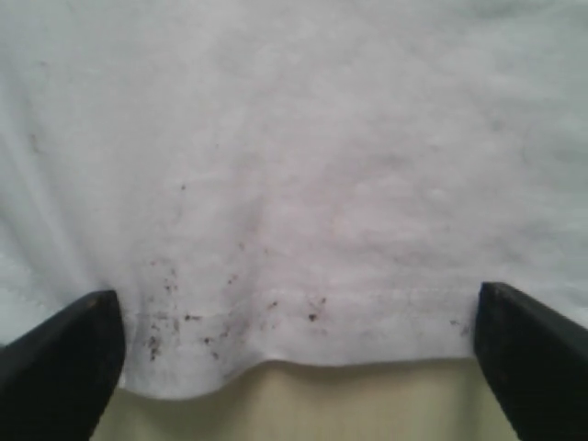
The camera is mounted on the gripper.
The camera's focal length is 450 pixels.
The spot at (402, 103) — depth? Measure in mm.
127 mm

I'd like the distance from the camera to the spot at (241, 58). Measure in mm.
124 mm

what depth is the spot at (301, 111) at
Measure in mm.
124 mm

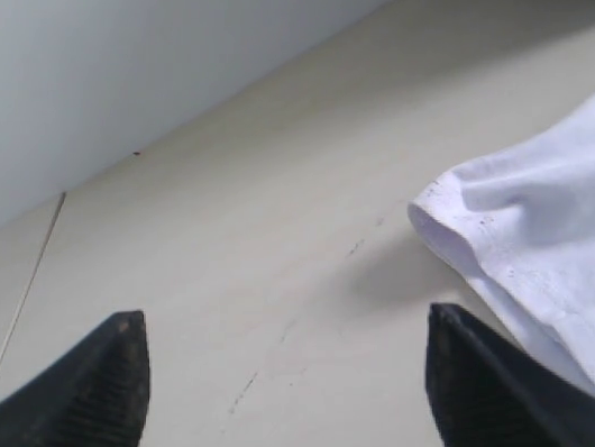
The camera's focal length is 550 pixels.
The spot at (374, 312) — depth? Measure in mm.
332 mm

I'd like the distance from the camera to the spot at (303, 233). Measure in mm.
417 mm

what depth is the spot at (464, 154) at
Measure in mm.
388 mm

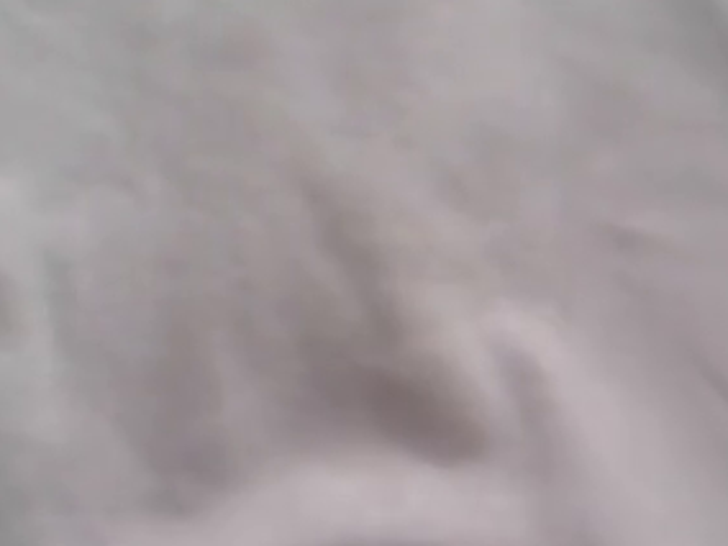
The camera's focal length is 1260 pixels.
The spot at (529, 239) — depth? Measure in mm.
130 mm

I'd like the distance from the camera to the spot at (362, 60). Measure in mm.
133 mm

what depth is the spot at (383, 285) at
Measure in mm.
127 mm

